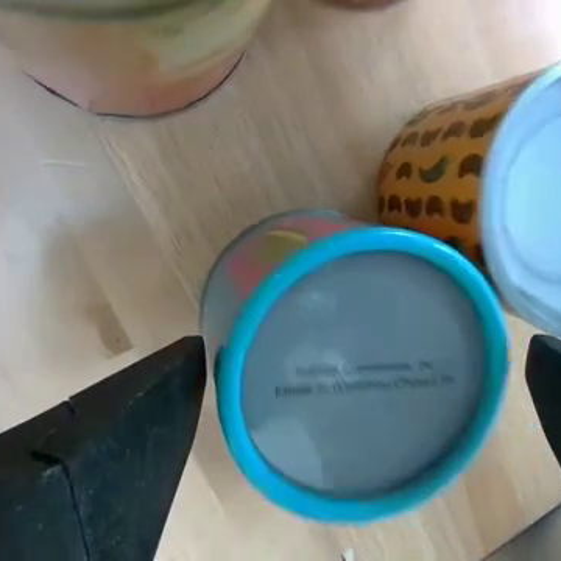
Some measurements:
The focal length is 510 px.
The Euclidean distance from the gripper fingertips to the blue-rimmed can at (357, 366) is 5 mm.
